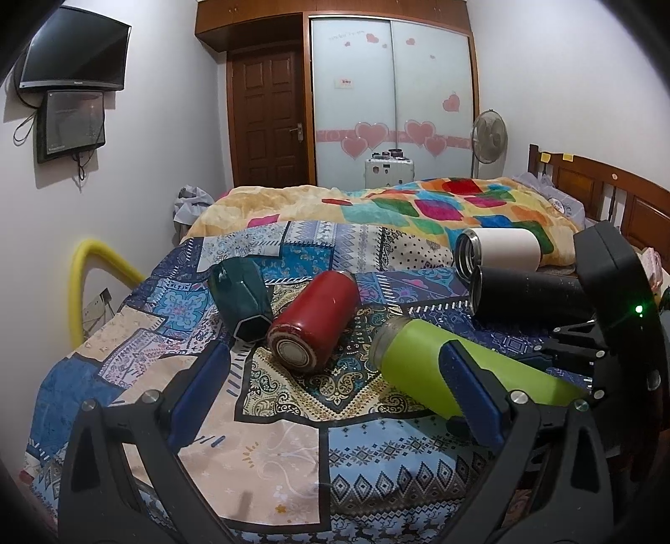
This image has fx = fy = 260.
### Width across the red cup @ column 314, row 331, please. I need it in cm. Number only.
5.6

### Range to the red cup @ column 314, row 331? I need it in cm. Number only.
20.9

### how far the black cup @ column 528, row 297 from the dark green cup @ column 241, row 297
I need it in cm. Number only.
32.1

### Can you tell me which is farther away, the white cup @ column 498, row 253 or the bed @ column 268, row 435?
white cup

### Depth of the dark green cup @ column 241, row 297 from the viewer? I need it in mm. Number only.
259

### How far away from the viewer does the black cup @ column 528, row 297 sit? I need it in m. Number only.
0.233

